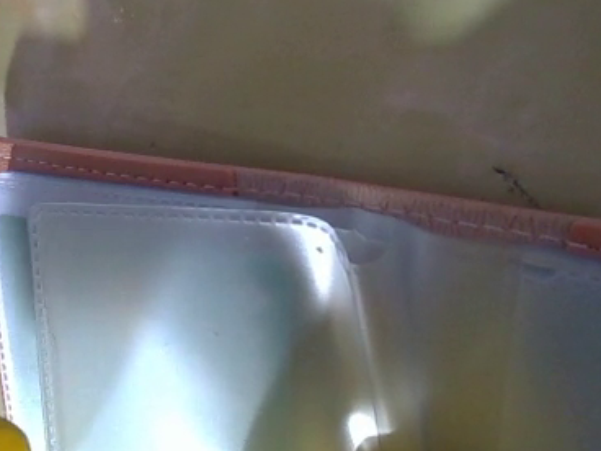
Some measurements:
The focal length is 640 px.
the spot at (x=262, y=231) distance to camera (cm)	8.8
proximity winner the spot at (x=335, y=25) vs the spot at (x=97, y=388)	spot at (x=335, y=25)
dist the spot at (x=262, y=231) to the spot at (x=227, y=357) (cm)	2.1
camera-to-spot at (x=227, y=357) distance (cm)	9.6
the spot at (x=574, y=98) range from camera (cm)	6.9
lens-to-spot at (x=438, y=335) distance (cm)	8.2
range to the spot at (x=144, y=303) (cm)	10.0
